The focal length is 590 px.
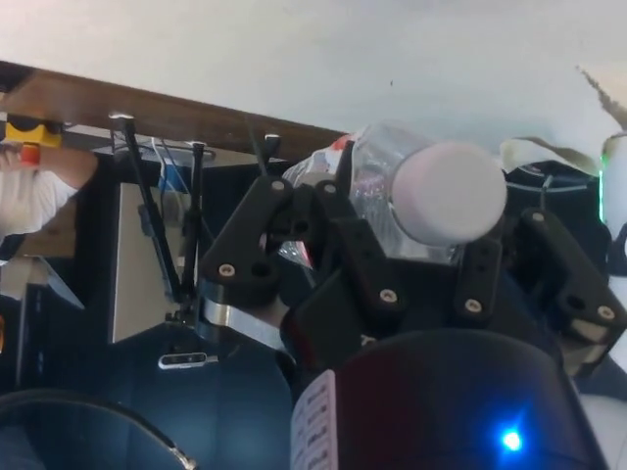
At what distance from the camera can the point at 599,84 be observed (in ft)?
1.487

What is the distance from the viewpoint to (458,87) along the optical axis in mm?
529

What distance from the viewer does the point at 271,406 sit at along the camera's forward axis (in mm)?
1916

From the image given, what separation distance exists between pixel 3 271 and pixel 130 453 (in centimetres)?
122.8

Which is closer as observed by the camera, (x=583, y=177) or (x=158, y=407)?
(x=583, y=177)

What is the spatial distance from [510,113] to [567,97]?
90mm

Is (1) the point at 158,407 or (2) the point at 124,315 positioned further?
(1) the point at 158,407

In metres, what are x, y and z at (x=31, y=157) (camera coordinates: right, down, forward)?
(-0.580, -0.181, 1.231)

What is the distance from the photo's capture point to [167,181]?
5.594 feet

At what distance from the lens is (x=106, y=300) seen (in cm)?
317.4

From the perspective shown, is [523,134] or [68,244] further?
[68,244]

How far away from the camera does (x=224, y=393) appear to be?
6.869 ft

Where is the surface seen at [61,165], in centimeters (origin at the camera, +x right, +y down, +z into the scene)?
(-72.2, -22.7, 170.6)

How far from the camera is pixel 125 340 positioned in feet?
4.623

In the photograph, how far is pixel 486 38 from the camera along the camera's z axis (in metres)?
0.401

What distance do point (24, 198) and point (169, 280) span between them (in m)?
0.954

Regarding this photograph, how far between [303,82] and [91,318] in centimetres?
307.4

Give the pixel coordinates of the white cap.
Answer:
(449, 193)
